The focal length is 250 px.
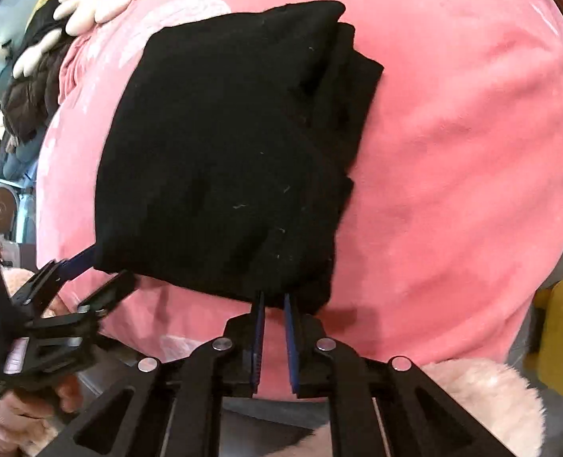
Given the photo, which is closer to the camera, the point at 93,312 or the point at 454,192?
the point at 93,312

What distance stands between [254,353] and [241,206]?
8.6 cm

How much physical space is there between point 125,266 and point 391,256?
7.40 inches

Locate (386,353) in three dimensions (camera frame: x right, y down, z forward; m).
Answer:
(0.075, 0.088, 0.145)

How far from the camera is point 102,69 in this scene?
29.6cm

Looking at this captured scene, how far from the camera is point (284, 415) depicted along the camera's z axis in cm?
17.9

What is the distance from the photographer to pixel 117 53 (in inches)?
11.23

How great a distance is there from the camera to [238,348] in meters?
0.076

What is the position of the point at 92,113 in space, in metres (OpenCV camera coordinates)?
(-0.293, -0.183, 0.266)

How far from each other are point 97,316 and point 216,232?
9.9 cm

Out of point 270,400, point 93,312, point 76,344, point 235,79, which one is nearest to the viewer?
point 76,344

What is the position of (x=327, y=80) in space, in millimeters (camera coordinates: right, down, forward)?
(31, -97, 137)

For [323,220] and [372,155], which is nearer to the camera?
[323,220]

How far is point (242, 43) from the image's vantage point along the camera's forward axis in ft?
0.471

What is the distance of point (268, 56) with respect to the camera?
0.140m

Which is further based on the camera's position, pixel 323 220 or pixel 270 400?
pixel 270 400

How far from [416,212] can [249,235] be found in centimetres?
11.2

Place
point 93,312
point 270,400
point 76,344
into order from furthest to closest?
point 270,400, point 93,312, point 76,344

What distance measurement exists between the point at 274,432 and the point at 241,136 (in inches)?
9.98

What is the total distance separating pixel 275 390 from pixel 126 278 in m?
0.149

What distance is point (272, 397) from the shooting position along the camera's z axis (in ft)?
0.573

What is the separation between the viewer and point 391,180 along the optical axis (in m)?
0.155

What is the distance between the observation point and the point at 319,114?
139mm
